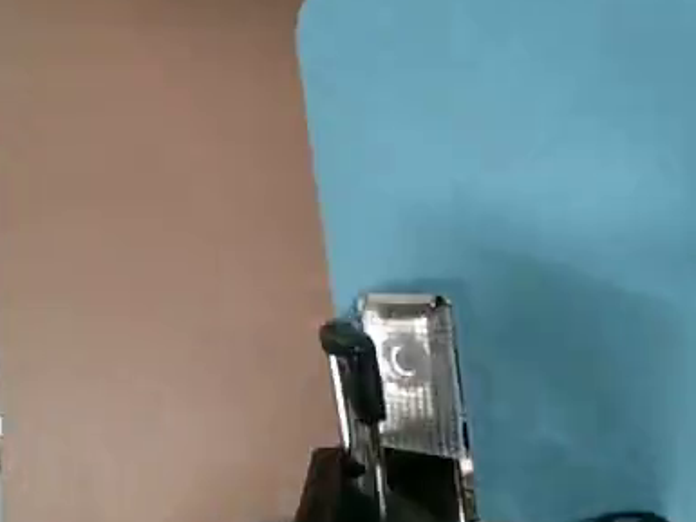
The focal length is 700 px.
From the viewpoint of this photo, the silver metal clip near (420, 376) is 12.3 cm away.
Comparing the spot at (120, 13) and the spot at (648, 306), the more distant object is the spot at (120, 13).
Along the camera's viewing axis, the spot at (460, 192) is 12.3 cm out.
